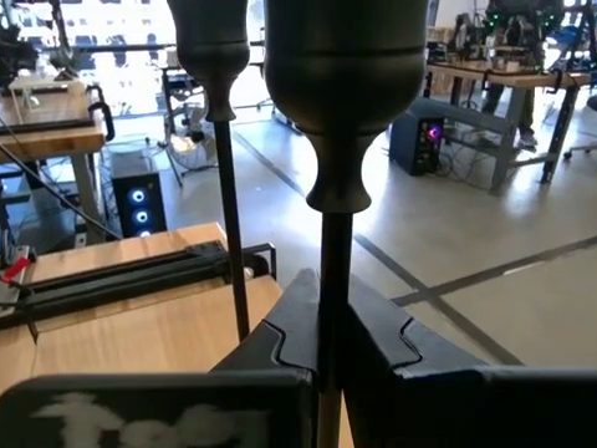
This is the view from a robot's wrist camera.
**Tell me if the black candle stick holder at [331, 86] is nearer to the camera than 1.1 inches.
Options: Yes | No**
No

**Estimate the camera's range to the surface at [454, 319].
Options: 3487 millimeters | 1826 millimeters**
1826 millimeters

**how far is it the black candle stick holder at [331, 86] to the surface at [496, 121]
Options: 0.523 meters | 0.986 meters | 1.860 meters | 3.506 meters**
3.506 meters

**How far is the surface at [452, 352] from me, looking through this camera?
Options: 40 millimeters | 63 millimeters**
63 millimeters

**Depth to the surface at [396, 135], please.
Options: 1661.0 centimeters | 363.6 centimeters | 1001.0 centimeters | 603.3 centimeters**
363.6 centimeters

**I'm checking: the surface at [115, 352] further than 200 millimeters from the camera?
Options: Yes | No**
Yes

